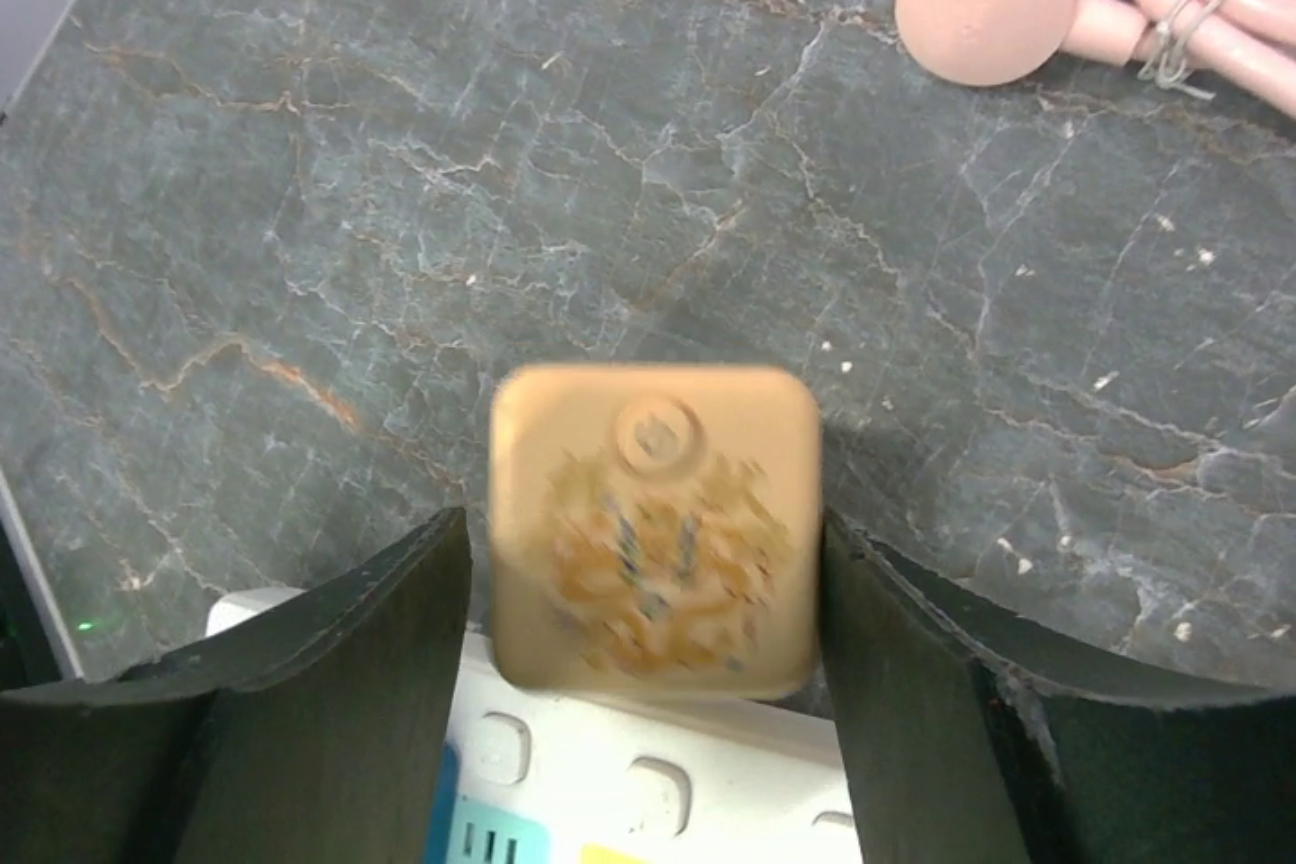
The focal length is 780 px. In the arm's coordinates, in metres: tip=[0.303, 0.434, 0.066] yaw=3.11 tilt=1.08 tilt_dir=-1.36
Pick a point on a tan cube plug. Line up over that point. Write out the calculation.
Tan cube plug: at (654, 468)
Where the gripper would land: (639, 522)
Error right in the picture ≈ 0.012 m
Error up in the picture ≈ 0.007 m
Picture right, in the arm's axes = (cos(yaw), sin(yaw)) = (cos(3.11), sin(3.11)) = (-1.000, 0.032)
Picture up, in the arm's axes = (-sin(yaw), cos(yaw)) = (-0.032, -1.000)
Move = error right * picture right + error up * picture up = 0.012 * (-1.000, 0.032) + 0.007 * (-0.032, -1.000) = (-0.012, -0.007) m
Goal = tip + move = (0.303, 0.434) + (-0.012, -0.007) = (0.291, 0.427) m
Distance to move = sqrt((-0.012)^2 + (-0.007)^2) = 0.014 m
Lined up before moving (within 0.02 m)? 0.014 < 0.02, so yes
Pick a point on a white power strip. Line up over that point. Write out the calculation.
White power strip: at (701, 782)
Where the gripper would land: (639, 522)
Error right in the picture ≈ 0.002 m
Error up in the picture ≈ -0.055 m
Picture right, in the arm's axes = (cos(yaw), sin(yaw)) = (cos(3.11), sin(3.11)) = (-1.000, 0.032)
Picture up, in the arm's axes = (-sin(yaw), cos(yaw)) = (-0.032, -1.000)
Move = error right * picture right + error up * picture up = 0.002 * (-1.000, 0.032) + (-0.055) * (-0.032, -1.000) = (0.000, 0.055) m
Goal = tip + move = (0.303, 0.434) + (0.000, 0.055) = (0.303, 0.489) m
Distance to move = sqrt(0.000^2 + 0.055^2) = 0.055 m
Lined up before moving (within 0.02 m)? 0.055 >= 0.02, so no
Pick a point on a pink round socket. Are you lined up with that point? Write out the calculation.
Pink round socket: at (978, 40)
Where the gripper would land: (639, 522)
Error right in the picture ≈ 0.066 m
Error up in the picture ≈ 0.105 m
Picture right, in the arm's axes = (cos(yaw), sin(yaw)) = (cos(3.11), sin(3.11)) = (-1.000, 0.032)
Picture up, in the arm's axes = (-sin(yaw), cos(yaw)) = (-0.032, -1.000)
Move = error right * picture right + error up * picture up = 0.066 * (-1.000, 0.032) + 0.105 * (-0.032, -1.000) = (-0.069, -0.103) m
Goal = tip + move = (0.303, 0.434) + (-0.069, -0.103) = (0.234, 0.331) m
Distance to move = sqrt((-0.069)^2 + (-0.103)^2) = 0.124 m
Lined up (within 0.02 m)? 0.124 >= 0.02, so no
